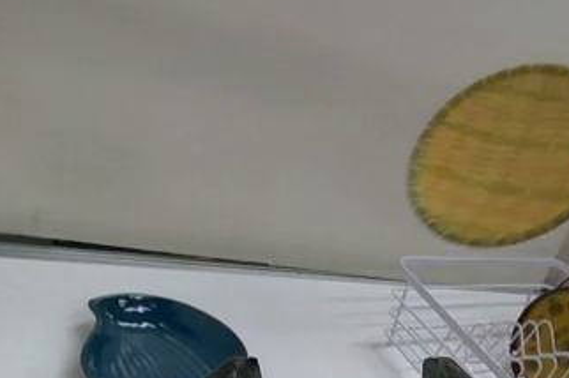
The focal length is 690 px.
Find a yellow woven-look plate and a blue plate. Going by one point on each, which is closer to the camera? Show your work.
Yellow woven-look plate: pixel (499, 172), depth ~ 54.9 cm
Blue plate: pixel (151, 348), depth ~ 66.0 cm
Depths: 54.9 < 66.0
Answer: yellow woven-look plate
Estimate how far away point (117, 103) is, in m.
0.730
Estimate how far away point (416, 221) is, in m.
1.008
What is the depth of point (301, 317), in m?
0.836
